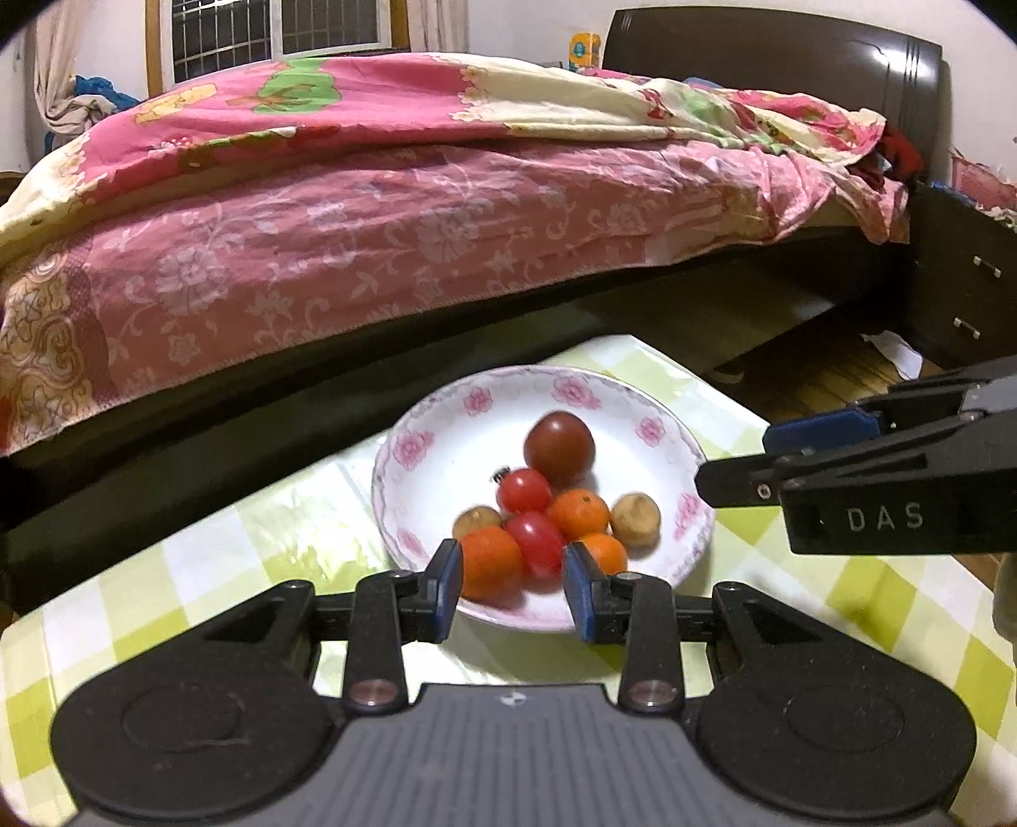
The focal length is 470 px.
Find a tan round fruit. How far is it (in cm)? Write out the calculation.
Location: (634, 515)
Opposite edges: (635, 492), (635, 546)
Size in pixels = 546 − 492 = 54 px
Real size ≈ 2.8 cm
Distance from the camera = focal length × real size ÷ size in pixels = 470 × 2.8 ÷ 54 = 24.4 cm
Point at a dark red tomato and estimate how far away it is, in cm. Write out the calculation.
Location: (524, 489)
Opposite edges: (496, 493), (550, 487)
Size in pixels = √((550 − 496)² + (493 − 487)²) = 54 px
Real size ≈ 2.8 cm
Distance from the camera = focal length × real size ÷ size in pixels = 470 × 2.8 ÷ 54 = 24.4 cm
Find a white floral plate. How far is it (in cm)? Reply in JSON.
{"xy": [436, 463], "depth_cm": 28.2}
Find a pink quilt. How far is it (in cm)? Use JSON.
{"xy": [153, 297], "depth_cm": 20.2}
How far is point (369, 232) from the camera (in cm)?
25.9
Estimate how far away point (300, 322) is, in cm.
25.7
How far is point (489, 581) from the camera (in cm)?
20.0
